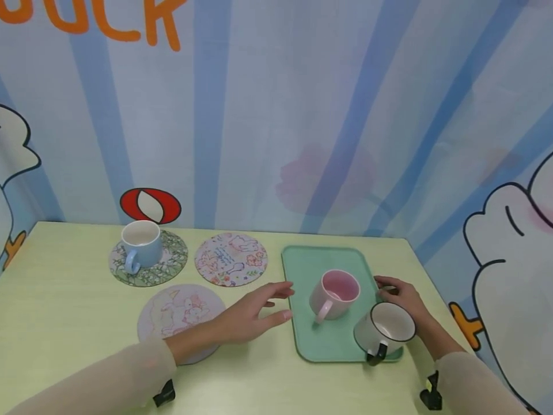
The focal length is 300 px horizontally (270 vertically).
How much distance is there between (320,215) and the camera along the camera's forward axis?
2.603 feet

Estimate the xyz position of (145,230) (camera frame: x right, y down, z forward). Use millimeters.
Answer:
(-282, 55, 619)

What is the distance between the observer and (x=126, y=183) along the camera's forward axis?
0.631 meters

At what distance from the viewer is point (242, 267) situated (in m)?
0.708

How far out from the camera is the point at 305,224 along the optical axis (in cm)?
81.3

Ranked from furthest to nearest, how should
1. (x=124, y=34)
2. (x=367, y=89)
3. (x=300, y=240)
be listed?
(x=300, y=240)
(x=367, y=89)
(x=124, y=34)

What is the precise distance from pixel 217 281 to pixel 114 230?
1.003ft

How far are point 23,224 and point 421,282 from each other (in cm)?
94.6

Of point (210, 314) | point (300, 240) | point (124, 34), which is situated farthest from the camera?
point (300, 240)

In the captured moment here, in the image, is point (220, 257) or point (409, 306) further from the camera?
point (220, 257)

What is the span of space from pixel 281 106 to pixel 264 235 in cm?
38.4

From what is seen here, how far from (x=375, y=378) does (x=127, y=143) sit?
689 mm

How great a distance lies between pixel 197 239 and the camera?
744mm

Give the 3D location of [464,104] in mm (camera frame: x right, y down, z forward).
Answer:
(359, -219, 612)

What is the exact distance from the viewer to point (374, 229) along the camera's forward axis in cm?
87.3

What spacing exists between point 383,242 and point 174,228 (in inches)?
22.85

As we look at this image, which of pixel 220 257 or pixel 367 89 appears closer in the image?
pixel 367 89

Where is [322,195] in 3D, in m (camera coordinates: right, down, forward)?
(0.111, -0.033, 0.740)

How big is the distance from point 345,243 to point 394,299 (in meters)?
0.216

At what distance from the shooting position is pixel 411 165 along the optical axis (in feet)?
2.304

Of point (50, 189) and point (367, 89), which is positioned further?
point (50, 189)

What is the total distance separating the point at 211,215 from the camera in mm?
738

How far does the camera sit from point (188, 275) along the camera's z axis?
0.659 meters
